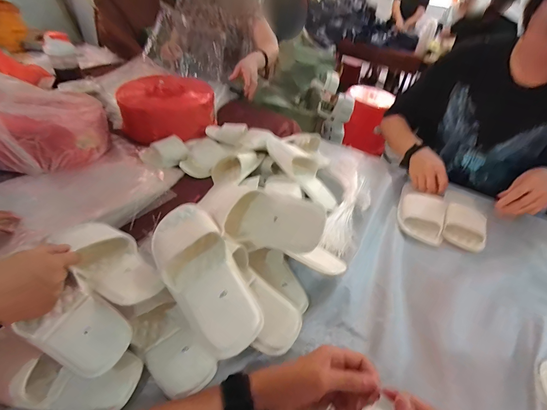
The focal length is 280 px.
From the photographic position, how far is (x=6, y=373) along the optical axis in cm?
36.8

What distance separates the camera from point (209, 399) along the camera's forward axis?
0.341m

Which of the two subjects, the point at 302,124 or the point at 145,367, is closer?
the point at 145,367

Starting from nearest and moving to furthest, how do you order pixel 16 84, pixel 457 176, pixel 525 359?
1. pixel 525 359
2. pixel 16 84
3. pixel 457 176

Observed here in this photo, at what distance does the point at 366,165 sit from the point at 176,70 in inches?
28.98

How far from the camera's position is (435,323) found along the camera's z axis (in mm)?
502

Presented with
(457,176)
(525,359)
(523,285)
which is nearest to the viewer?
(525,359)

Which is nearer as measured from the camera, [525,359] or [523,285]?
[525,359]

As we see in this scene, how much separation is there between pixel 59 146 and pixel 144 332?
1.685ft

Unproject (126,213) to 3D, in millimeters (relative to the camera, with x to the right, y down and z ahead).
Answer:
(-320, 18, 616)

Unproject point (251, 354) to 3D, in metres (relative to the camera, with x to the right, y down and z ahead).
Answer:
(-0.033, 0.227, 0.431)

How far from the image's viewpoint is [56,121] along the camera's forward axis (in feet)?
2.146

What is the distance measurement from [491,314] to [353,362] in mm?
337

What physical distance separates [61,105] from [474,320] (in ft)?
3.495

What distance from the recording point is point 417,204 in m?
0.694

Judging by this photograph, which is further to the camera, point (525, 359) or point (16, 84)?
point (16, 84)

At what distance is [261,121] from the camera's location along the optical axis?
104.9cm

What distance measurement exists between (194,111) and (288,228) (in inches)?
23.70

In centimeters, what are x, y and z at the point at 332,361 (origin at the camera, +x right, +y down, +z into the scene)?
(7.5, 20.2, 36.4)

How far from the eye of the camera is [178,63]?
40.21 inches

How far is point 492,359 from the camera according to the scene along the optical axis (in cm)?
46.5

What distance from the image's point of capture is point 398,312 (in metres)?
0.504

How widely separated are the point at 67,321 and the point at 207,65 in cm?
99.5
